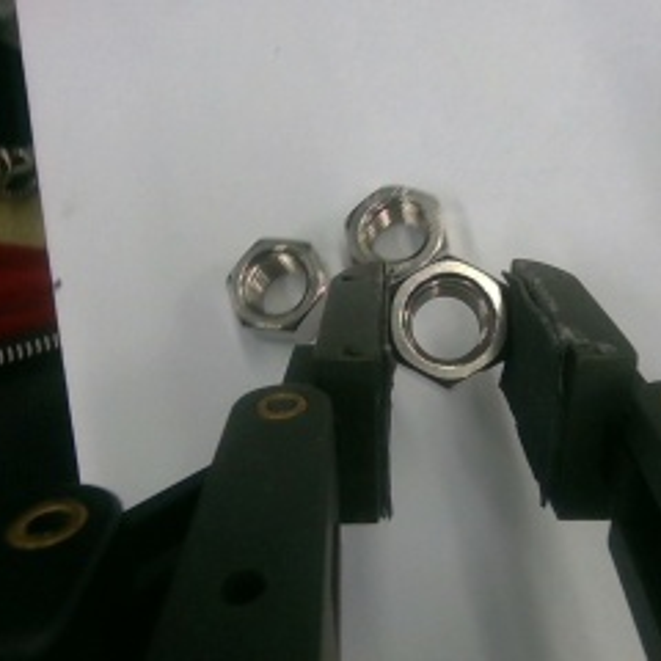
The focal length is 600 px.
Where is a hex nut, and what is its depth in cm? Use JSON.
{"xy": [276, 257], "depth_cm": 13.0}
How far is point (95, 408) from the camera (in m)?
0.134
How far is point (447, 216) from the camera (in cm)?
13.9
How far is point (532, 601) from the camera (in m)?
0.117
